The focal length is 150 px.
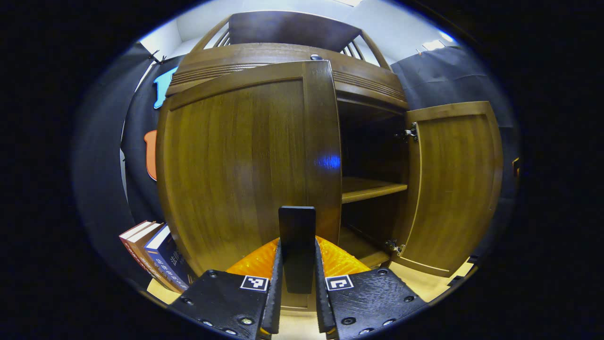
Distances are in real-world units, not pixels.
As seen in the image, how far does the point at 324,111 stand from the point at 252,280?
16.4cm

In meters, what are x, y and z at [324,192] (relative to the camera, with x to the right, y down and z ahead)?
(0.025, 0.022, 0.145)

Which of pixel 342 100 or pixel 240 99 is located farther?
pixel 342 100

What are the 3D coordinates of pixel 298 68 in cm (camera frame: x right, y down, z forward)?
(-0.1, -12.8, 12.8)

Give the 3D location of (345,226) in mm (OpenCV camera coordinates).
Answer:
(206, 273, 618)

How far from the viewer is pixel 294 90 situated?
134 millimetres

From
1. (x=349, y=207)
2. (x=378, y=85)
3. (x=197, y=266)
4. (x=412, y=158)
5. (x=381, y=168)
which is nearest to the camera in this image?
(x=197, y=266)

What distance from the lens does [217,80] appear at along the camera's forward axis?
0.437ft

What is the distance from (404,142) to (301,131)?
0.323 meters

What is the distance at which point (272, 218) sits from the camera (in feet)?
0.505

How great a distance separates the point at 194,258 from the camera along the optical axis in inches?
6.98

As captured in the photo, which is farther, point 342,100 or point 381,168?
point 381,168

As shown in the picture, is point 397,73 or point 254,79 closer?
point 254,79

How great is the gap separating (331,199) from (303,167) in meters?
0.046

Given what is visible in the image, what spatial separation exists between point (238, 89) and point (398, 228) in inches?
19.61

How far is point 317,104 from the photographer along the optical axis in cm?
13.4

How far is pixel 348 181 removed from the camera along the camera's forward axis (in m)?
0.436

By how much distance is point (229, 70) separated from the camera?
17.6 centimetres

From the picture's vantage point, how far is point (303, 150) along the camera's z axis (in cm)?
14.2

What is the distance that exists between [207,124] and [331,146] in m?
0.144

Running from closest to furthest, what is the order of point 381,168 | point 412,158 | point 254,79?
point 254,79 < point 412,158 < point 381,168

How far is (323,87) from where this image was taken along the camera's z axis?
0.427 feet

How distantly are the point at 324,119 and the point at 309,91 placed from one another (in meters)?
0.037
